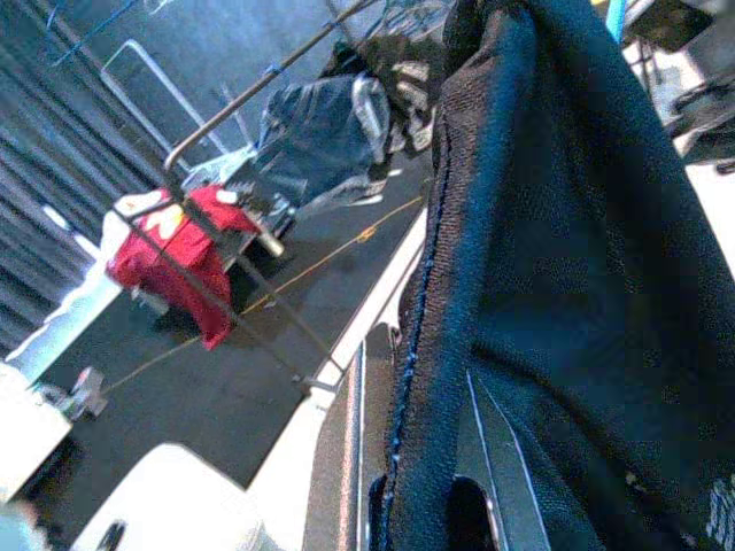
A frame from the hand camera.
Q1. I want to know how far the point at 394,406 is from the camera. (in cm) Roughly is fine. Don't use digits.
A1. Seven centimetres.

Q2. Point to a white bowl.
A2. White bowl not found.

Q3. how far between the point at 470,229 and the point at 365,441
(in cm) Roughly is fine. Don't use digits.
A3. Three centimetres.

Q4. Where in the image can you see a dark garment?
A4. 574,287

